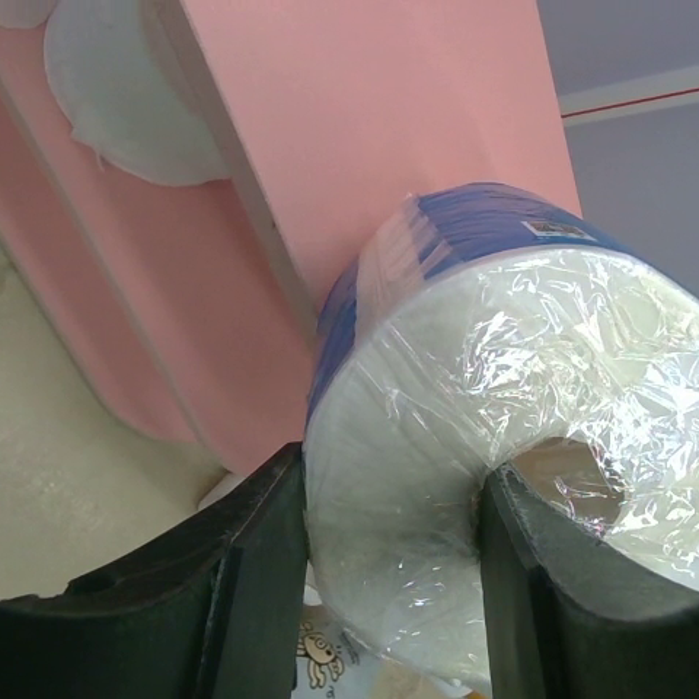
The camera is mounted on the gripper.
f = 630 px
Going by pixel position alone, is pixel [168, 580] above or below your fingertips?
below
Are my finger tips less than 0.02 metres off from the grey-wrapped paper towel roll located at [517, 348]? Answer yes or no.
no
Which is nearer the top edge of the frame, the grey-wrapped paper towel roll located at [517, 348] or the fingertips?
the grey-wrapped paper towel roll located at [517, 348]
